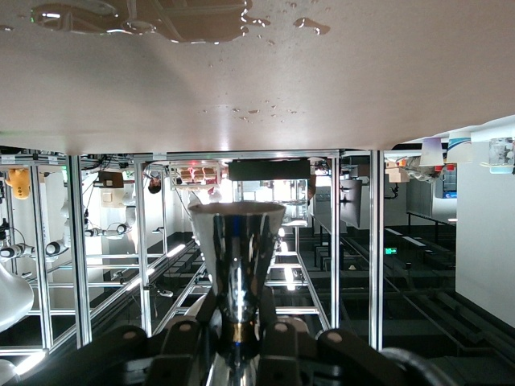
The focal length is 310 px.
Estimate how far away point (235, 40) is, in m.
0.226
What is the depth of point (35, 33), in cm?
20.7
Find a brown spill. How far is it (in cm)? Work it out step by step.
Position in the image: (215, 22)
Endpoints: (32, 21), (269, 21)
Size in the image = 269 − 32 = 237 px
Physical size ≈ 14.6 cm
Distance from the camera = focal length × physical size / size in the image = 310 × 14.6 / 237 = 19.1 cm
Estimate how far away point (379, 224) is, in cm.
114.7
